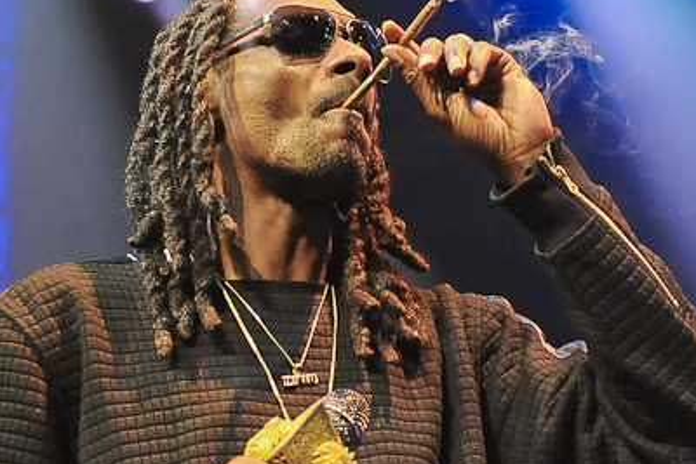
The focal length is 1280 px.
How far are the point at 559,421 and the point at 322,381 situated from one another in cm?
38

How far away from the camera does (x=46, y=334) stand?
1.92 m

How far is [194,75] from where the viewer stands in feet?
7.54

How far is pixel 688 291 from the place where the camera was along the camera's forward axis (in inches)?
131

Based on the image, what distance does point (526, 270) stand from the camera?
3215 mm

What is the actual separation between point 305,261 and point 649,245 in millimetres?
1439

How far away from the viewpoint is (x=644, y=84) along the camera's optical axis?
11.5ft

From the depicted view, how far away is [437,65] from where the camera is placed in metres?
2.02

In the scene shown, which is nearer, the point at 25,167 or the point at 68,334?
the point at 68,334

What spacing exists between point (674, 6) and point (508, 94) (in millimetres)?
1769

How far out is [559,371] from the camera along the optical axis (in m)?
2.08

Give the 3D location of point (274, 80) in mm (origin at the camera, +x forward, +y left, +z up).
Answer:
(2199, 125, 256)

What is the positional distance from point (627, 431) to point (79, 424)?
2.68ft

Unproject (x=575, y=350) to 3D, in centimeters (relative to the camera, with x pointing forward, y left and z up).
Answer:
(219, -39, -20)

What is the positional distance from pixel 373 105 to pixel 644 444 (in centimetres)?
79

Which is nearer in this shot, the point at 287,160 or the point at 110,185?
the point at 287,160

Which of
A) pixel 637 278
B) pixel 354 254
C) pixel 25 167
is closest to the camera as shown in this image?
pixel 637 278

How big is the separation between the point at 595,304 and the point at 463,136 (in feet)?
1.10

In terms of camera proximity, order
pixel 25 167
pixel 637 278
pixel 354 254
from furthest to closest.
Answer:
pixel 25 167, pixel 354 254, pixel 637 278

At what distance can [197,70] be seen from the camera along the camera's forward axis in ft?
7.53

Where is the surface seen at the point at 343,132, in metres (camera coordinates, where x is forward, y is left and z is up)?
(2.13, 0.01, 0.16)

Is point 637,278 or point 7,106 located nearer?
point 637,278

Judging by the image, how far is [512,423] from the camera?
2.08m
